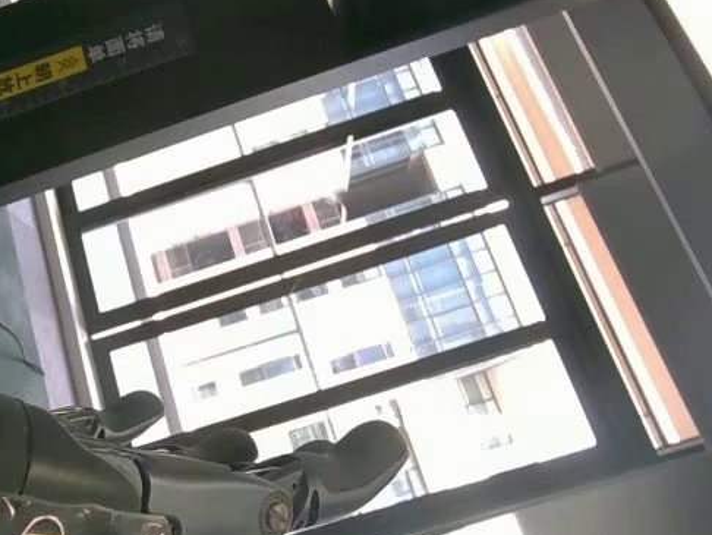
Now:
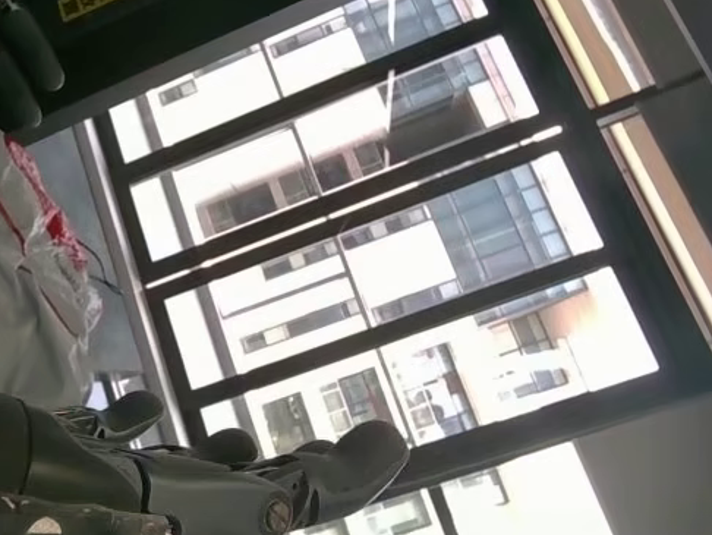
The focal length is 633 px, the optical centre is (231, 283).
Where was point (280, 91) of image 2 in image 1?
[241, 150]
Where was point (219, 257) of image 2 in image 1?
[171, 310]
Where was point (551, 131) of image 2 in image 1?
[499, 204]
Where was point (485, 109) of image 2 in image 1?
[439, 172]
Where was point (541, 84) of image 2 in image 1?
[490, 160]
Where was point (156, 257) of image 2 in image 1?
[104, 308]
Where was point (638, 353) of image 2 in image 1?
[576, 429]
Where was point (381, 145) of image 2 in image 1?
[339, 201]
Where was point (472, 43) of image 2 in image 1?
[427, 115]
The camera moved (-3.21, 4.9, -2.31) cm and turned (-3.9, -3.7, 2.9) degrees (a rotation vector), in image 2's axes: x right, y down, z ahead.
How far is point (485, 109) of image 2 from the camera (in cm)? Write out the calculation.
Match in image 1: (439, 172)
Lens distortion: small
Without the rotation = (439, 172) rotated by (3.9, 3.7, -2.9) degrees = (482, 112)
Shift in x = 482 - 485 = -3 px, too small to triangulate
Estimated depth ~ 257.6 cm
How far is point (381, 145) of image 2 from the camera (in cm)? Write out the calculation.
Match in image 1: (339, 201)
Lens distortion: small
Without the rotation = (339, 201) rotated by (3.9, 3.7, -2.9) degrees = (378, 149)
Shift in y = 149 - 145 = 4 px, too small to triangulate
Estimated depth ~ 268.8 cm
